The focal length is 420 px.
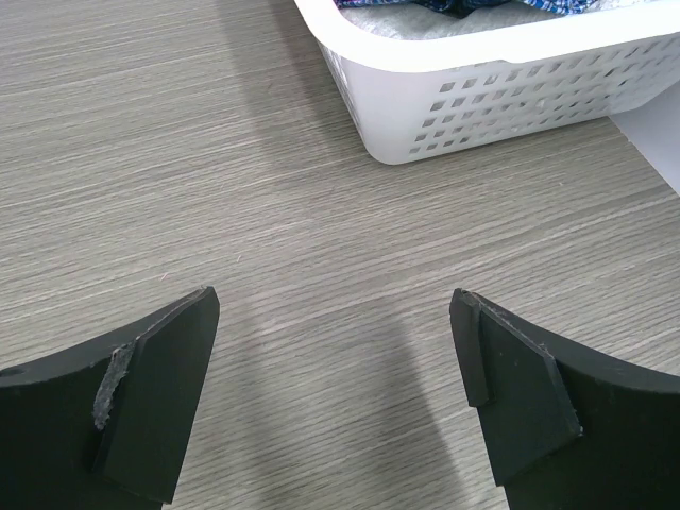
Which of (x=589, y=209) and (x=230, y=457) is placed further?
(x=589, y=209)

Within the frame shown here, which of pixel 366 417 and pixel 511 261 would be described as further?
pixel 511 261

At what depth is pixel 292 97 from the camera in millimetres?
278

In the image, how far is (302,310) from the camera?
0.204 meters

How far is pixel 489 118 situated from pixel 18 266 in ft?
0.836

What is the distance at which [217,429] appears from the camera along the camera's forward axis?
17.7cm

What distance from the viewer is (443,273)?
0.216 m

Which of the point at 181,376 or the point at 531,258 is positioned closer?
the point at 181,376

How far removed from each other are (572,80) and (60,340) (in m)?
0.272

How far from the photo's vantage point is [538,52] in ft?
0.483

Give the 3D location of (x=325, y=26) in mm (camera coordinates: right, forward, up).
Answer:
(-6, 150, 83)

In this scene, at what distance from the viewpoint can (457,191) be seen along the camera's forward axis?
0.794 ft

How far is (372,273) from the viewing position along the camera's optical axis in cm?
21.5

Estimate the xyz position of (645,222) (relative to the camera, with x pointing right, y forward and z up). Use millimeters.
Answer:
(173, 234, 18)

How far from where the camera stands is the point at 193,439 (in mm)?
175

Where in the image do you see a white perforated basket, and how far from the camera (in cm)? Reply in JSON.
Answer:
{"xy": [510, 85], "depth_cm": 18.3}

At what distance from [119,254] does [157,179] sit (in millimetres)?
52

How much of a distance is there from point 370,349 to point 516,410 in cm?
9.9
